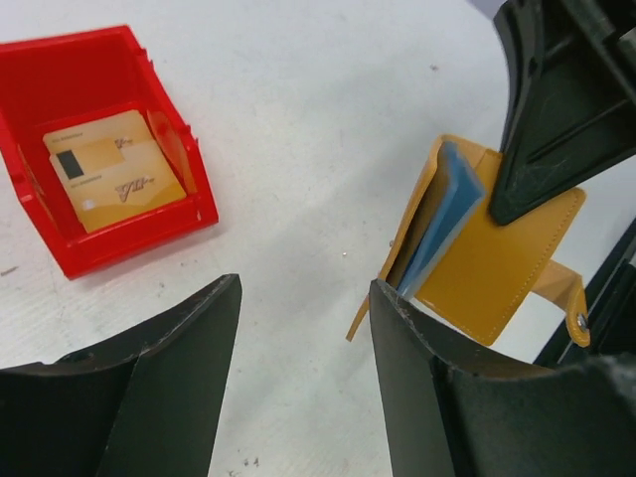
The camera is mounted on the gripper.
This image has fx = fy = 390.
(1) What depth would a depth sensor at the camera report for the spot at pixel <307, 427>?
A) 53.2 centimeters B) 29.9 centimeters
Solution: B) 29.9 centimeters
(2) What depth would a depth sensor at the camera report for the spot at pixel <493, 66>?
A) 182.9 centimeters B) 330.9 centimeters C) 55.9 centimeters D) 101.1 centimeters
Solution: C) 55.9 centimeters
(3) What depth would a depth sensor at the camera report for the spot at pixel <111, 69>?
A) 92.0 centimeters B) 34.0 centimeters C) 55.9 centimeters D) 151.5 centimeters
Solution: B) 34.0 centimeters
(4) What depth would a depth sensor at the camera report for the spot at pixel <58, 259>?
A) 90.6 centimeters B) 26.9 centimeters C) 49.3 centimeters
Solution: B) 26.9 centimeters
(5) What depth would a depth sensor at the camera report for the spot at pixel <123, 230>?
A) 53.8 centimeters B) 28.8 centimeters
Solution: B) 28.8 centimeters
